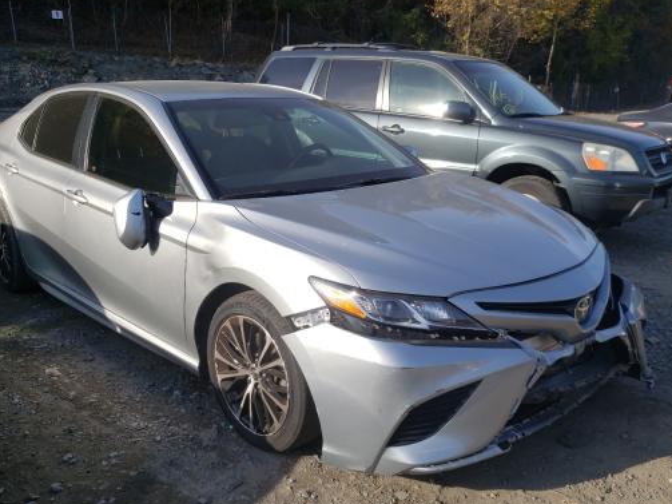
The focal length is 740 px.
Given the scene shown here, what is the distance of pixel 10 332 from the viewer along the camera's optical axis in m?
4.85

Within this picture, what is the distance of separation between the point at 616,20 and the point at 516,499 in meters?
43.3

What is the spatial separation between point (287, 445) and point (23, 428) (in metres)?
1.41

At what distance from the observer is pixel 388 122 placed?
745cm

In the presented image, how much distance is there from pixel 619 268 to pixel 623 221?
0.54m

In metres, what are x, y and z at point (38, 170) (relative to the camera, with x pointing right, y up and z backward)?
(-1.97, 0.54, -4.90)

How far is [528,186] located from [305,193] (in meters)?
3.59

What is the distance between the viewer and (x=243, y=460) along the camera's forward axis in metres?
3.42

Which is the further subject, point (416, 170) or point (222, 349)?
point (416, 170)

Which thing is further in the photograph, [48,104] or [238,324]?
[48,104]

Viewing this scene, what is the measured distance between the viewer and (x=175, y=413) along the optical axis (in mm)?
3859

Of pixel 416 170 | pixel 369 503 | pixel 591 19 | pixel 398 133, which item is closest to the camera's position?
pixel 369 503

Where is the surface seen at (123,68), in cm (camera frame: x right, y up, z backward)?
(-794, 684, -2780)

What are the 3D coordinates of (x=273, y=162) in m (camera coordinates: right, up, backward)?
(-0.35, 0.50, -4.12)

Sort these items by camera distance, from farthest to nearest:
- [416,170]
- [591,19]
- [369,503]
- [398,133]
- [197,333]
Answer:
[591,19]
[398,133]
[416,170]
[197,333]
[369,503]

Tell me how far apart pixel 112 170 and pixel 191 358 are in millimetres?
1269

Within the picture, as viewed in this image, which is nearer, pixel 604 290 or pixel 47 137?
pixel 604 290

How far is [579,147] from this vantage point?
6.62m

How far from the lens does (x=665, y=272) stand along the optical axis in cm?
629

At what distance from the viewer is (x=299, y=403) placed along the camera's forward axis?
316 centimetres

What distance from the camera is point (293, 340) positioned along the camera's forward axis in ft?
10.1

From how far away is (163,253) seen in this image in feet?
12.4

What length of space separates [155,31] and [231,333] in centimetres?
3312
